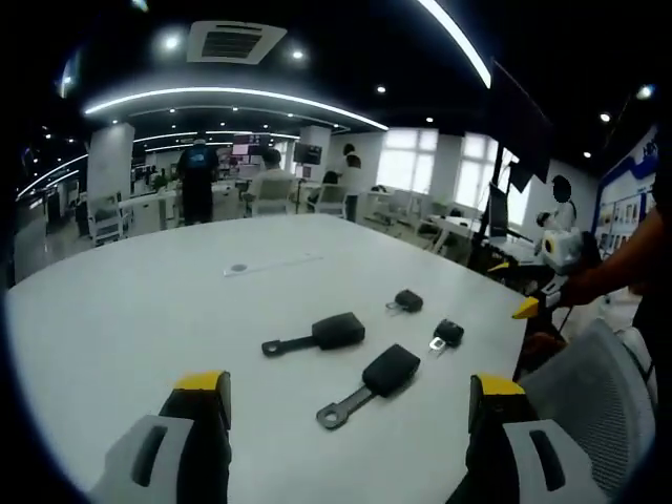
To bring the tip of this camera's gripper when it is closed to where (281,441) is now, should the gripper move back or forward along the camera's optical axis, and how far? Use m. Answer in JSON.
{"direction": "forward", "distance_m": 0.061}

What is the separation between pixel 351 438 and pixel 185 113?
19.628 feet

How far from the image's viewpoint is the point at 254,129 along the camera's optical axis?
191.36 inches

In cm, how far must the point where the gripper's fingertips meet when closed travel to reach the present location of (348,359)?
21.2

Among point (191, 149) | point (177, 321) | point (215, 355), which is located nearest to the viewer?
point (215, 355)

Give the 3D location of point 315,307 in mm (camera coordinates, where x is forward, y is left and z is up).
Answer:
(432, 59, -75)

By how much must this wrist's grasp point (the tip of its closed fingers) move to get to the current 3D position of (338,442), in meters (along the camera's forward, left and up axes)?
(0.071, 0.011, -0.130)

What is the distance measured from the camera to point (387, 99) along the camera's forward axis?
12.308ft

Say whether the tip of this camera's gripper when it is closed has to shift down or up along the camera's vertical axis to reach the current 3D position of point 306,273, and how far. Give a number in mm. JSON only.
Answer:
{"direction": "up", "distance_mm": 47}

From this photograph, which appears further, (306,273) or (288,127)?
(288,127)

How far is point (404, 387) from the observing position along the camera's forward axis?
0.27 metres

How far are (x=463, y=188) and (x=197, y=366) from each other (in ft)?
16.47

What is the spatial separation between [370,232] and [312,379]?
0.89 metres

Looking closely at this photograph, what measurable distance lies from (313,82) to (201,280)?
4588 mm

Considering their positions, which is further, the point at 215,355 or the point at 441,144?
the point at 441,144

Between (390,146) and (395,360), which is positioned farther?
(390,146)

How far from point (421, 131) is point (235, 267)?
5493 millimetres

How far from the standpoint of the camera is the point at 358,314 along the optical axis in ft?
1.40

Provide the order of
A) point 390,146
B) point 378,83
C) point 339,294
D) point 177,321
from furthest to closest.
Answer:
point 390,146
point 378,83
point 339,294
point 177,321

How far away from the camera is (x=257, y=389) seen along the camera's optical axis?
0.775 feet

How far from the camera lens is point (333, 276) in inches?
22.22

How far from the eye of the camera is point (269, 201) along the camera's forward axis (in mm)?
2526

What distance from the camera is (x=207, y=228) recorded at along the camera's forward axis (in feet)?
2.75

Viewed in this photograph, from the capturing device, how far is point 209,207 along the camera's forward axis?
7.520 feet

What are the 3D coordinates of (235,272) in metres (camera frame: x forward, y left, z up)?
(0.514, 0.277, -0.009)

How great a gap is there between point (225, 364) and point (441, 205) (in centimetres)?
468.8

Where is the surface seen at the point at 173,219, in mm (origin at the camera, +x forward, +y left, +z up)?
(2214, 2242, 642)
